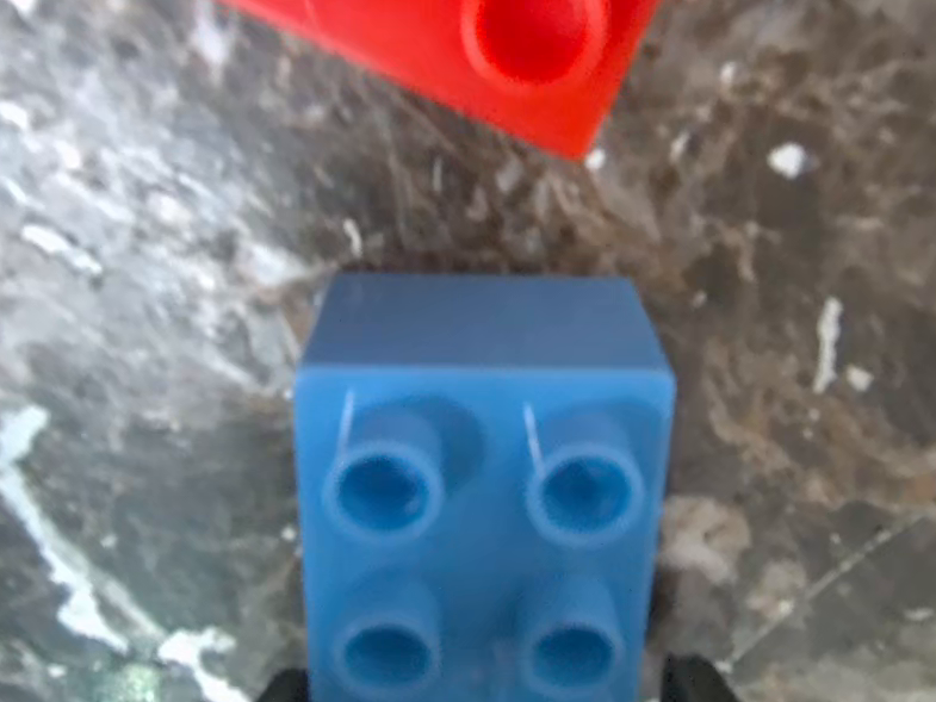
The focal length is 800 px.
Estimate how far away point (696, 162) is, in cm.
8.0
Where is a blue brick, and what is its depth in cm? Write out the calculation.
Location: (484, 393)
Opposite edges: (307, 606), (646, 613)
Apparent size = √((646 - 307)² + (613 - 606)²) = 339 px
Actual size ≈ 3.1 cm
Distance = focal length × actual size / apparent size = 800 × 3.1 / 339 = 7.3 cm
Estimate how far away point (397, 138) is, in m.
0.08
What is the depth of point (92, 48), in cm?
7.4
